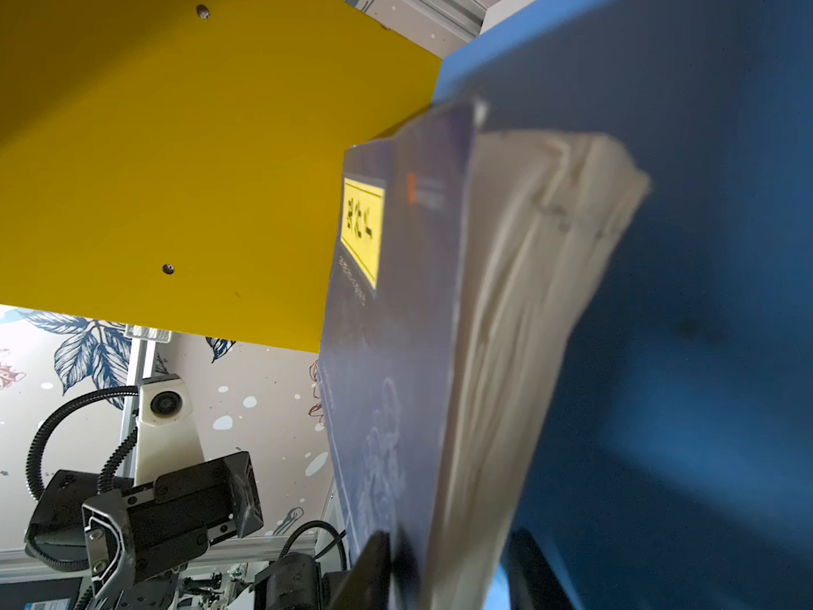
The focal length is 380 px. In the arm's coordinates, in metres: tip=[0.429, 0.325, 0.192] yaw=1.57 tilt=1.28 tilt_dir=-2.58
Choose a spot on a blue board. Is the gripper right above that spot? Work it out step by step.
Blue board: pixel (755, 508)
Going straight down, the gripper lands at: (444, 547)
Error right in the image ≈ 0.058 m
Error up in the image ≈ 0.006 m
Image right, in the arm's axes = (cos(yaw), sin(yaw)) = (cos(1.57), sin(1.57)) = (0.001, 1.000)
Image up, in the arm's axes = (-sin(yaw), cos(yaw)) = (-1.000, 0.001)
Move = error right · image right + error up · image up = 0.058 · (0.001, 1.000) + 0.006 · (-1.000, 0.001) = (-0.006, 0.058) m
Goal = tip + move = (0.429, 0.325) + (-0.006, 0.058) = (0.423, 0.383) m
Distance to move = √((-0.006)² + 0.058²) = 0.058 m
Lined up (within 0.02 m)? 0.058 ≥ 0.02, so no
